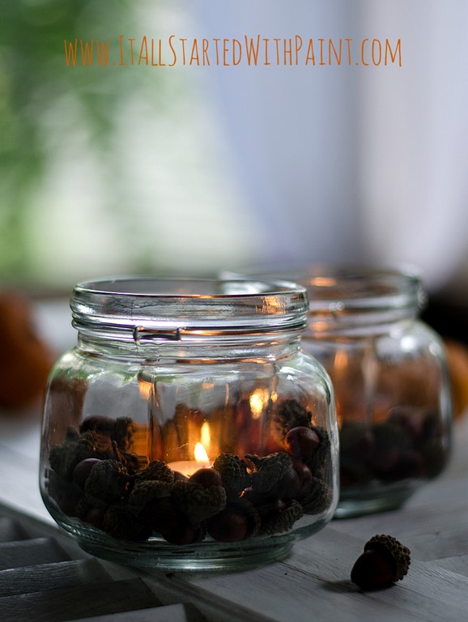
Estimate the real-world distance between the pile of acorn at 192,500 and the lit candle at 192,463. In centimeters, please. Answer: Somewhere around 1.7cm.
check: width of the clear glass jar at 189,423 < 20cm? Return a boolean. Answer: true
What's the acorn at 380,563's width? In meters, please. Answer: Probably around 0.018m.
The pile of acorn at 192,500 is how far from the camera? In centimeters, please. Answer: It's roughly 46.9cm from the lens.
